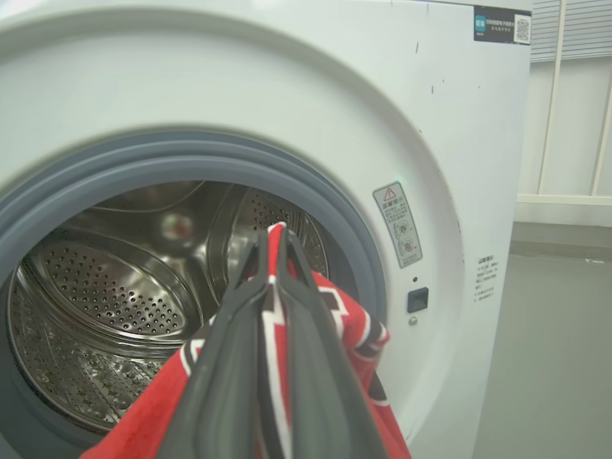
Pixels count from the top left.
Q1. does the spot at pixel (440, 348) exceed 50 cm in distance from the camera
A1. No.

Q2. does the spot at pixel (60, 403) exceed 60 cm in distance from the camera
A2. No.

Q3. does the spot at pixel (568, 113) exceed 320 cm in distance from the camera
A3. No.

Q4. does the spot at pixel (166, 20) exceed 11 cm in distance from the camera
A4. Yes.

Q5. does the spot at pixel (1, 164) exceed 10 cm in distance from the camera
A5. Yes.

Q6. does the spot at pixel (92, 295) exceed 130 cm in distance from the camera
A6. No.

